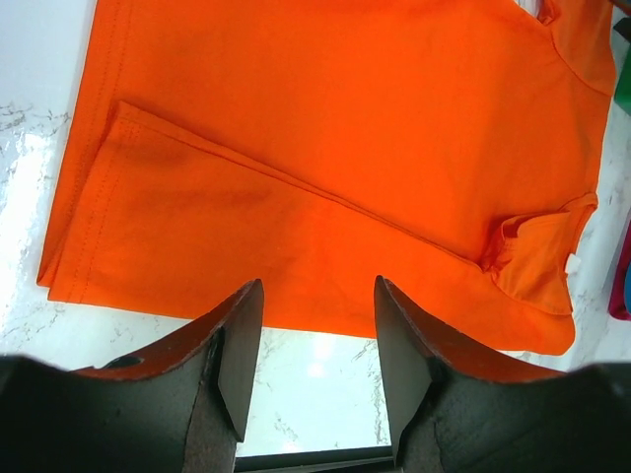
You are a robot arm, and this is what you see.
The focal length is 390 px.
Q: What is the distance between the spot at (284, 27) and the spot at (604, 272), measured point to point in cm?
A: 58.8 cm.
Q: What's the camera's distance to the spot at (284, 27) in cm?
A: 26.4 cm.
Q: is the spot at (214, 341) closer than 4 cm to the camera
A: No.
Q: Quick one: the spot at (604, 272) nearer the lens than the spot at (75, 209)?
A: No.
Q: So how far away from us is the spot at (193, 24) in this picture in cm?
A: 23.6 cm.
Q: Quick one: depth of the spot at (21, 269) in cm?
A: 21.9 cm.
